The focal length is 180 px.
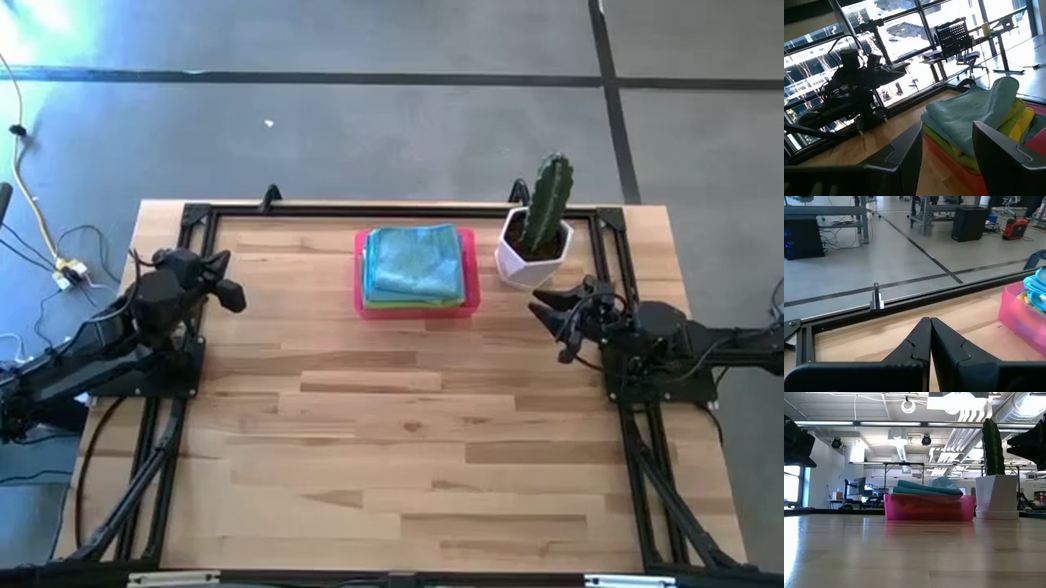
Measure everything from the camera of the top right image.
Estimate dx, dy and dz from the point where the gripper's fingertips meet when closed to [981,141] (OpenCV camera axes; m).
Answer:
(0.012, 0.003, -0.022)

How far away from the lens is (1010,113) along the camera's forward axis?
29.7 centimetres

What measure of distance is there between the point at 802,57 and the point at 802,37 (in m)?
0.301

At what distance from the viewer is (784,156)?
2.343ft

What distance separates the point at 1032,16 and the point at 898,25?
319.9cm

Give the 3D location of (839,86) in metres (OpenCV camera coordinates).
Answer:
(-0.291, -0.043, 0.715)

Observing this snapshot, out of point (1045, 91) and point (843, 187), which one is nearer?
point (843, 187)

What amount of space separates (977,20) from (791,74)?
343.9 cm

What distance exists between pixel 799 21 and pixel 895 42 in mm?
1414

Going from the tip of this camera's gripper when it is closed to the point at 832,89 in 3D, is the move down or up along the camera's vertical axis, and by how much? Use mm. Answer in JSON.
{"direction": "up", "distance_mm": 56}

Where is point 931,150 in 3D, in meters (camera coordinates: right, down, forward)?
(0.040, 0.125, 0.416)

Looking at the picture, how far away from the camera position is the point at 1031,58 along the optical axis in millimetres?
3058

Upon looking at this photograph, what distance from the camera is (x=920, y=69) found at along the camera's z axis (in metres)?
3.248

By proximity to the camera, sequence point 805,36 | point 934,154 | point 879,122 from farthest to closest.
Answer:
point 805,36, point 879,122, point 934,154

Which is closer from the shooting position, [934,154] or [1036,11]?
[934,154]

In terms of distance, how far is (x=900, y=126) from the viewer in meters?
0.640

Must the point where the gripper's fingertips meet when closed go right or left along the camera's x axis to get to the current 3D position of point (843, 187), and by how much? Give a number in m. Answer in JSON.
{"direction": "left", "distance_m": 0.036}

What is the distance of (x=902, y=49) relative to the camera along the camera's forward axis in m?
3.197

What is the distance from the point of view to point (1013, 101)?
0.279m

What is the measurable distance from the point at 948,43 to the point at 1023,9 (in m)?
2.701

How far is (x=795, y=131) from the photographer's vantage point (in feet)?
2.234

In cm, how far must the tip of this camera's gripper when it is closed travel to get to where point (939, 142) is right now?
24.3

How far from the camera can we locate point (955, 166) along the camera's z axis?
0.301 meters

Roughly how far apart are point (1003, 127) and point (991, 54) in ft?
12.328

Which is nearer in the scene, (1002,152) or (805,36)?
(1002,152)

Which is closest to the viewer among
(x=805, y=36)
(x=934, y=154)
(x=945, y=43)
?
(x=934, y=154)

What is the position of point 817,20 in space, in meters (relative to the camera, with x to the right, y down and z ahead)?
(-1.472, -1.175, 2.826)
